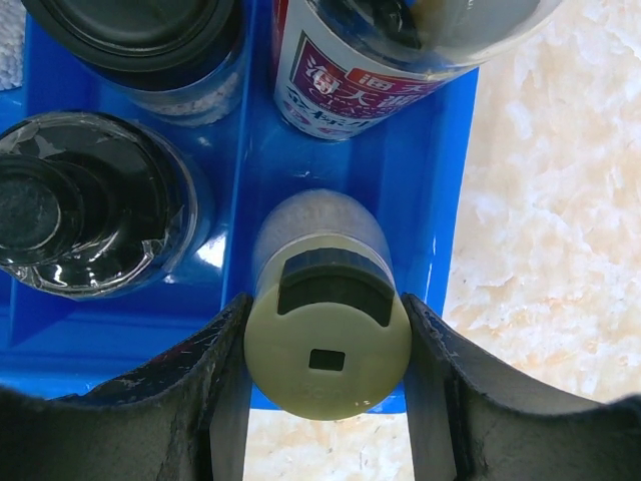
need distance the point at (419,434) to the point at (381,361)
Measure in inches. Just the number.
0.8
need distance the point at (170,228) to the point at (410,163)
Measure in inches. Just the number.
4.7
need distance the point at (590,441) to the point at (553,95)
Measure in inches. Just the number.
11.1
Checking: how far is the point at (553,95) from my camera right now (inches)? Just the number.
10.4
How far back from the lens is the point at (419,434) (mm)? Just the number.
95
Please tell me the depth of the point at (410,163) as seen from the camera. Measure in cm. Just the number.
20.7
